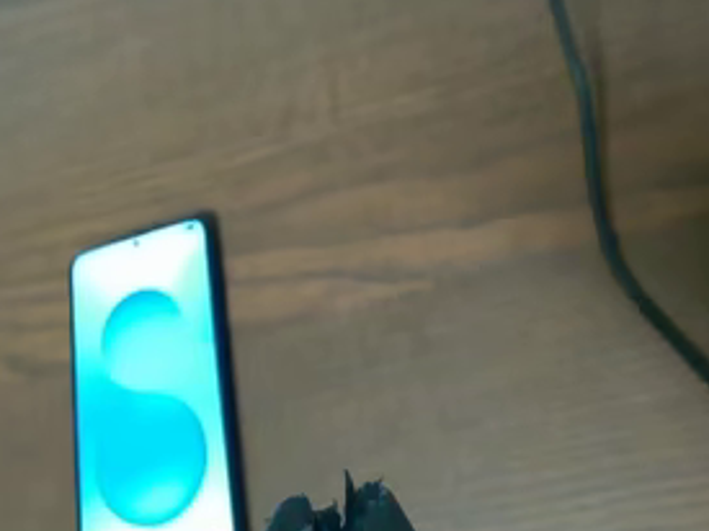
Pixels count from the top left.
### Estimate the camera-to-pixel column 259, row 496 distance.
33.6 cm

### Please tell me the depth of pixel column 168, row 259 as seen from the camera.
37.2 cm

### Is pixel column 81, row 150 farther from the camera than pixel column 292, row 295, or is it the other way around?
Pixel column 81, row 150

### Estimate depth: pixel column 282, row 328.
35.5 cm

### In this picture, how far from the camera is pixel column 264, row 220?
37.4 cm

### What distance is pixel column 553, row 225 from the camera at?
33.2 cm

